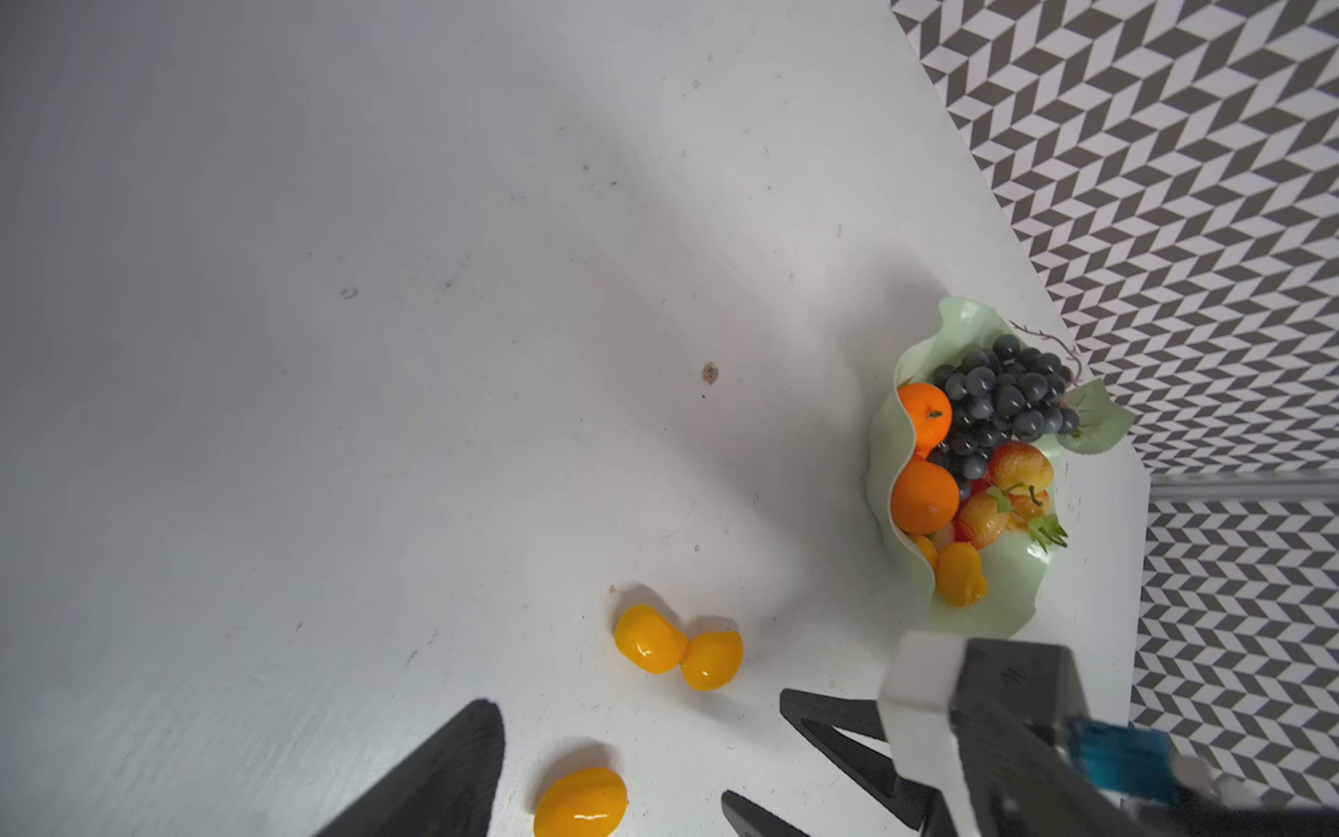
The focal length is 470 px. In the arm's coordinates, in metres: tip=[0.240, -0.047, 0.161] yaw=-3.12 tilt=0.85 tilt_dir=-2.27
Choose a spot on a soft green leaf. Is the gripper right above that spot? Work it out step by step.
Soft green leaf: pixel (1104, 420)
Spot straight below the gripper: (514, 601)
Offset right in the image ≈ 0.375 m
Offset up in the image ≈ 0.098 m
Image right, in the arm's axes = (cos(yaw), sin(yaw)) = (cos(-3.12), sin(-3.12)) = (-1.000, -0.022)
Image up, in the arm's axes = (-sin(yaw), cos(yaw)) = (0.022, -1.000)
Move = offset right × image right + offset up × image up = 0.375 × (-1.000, -0.022) + 0.098 × (0.022, -1.000) = (-0.373, -0.106) m
Target = tip + move = (0.240, -0.047) + (-0.373, -0.106) = (-0.133, -0.153) m
Distance to move = √((-0.373)² + (-0.106)²) = 0.388 m
Lined up (within 0.02 m)? 0.388 ≥ 0.02, so no
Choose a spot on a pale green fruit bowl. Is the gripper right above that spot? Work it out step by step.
Pale green fruit bowl: pixel (1015, 562)
Spot straight below the gripper: (514, 601)
Offset right in the image ≈ 0.361 m
Offset up in the image ≈ -0.002 m
Image right, in the arm's axes = (cos(yaw), sin(yaw)) = (cos(-3.12), sin(-3.12)) = (-1.000, -0.022)
Image up, in the arm's axes = (-sin(yaw), cos(yaw)) = (0.022, -1.000)
Move = offset right × image right + offset up × image up = 0.361 × (-1.000, -0.022) + (-0.002) × (0.022, -1.000) = (-0.361, -0.006) m
Target = tip + move = (0.240, -0.047) + (-0.361, -0.006) = (-0.121, -0.053) m
Distance to move = √((-0.361)² + (-0.006)²) = 0.361 m
Lined up (within 0.02 m)? 0.361 ≥ 0.02, so no
